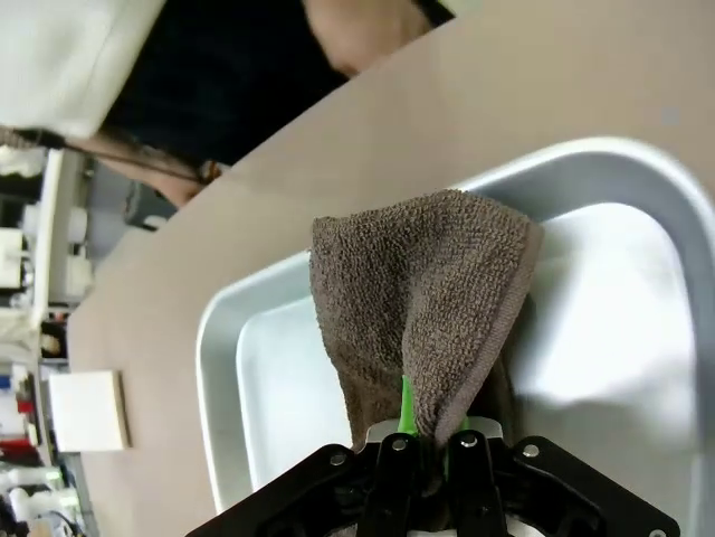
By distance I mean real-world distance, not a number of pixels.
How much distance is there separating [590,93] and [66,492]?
7.834 ft

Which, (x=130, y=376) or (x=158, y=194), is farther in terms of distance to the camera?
(x=158, y=194)

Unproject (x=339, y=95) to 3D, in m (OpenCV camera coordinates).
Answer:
(-0.008, -0.109, 0.227)

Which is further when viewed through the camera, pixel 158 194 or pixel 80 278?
pixel 80 278

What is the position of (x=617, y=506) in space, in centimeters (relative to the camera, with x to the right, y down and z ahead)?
(5.6, 4.8, 6.4)

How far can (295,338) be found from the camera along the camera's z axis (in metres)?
0.237

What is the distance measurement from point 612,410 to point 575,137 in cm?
10.5

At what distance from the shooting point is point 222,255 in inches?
11.74

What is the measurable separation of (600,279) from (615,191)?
3.2cm

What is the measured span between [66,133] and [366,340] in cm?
35.7

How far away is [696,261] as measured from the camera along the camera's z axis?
0.332 ft

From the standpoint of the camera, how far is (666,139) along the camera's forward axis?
4.40 inches

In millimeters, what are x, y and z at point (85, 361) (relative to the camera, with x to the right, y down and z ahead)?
(-491, 152, 628)

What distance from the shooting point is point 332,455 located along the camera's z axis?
0.320ft

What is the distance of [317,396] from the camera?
22.2 centimetres

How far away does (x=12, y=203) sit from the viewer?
12.438 ft

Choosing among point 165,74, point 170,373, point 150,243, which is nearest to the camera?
point 165,74

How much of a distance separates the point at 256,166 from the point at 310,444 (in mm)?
189

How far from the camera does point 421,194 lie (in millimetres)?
185

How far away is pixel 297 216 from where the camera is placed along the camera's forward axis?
24.3 cm

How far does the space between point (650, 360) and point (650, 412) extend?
0.74 inches

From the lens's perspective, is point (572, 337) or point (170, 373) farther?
point (170, 373)

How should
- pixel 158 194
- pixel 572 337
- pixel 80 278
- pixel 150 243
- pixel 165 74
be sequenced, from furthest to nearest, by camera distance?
pixel 80 278
pixel 158 194
pixel 150 243
pixel 165 74
pixel 572 337
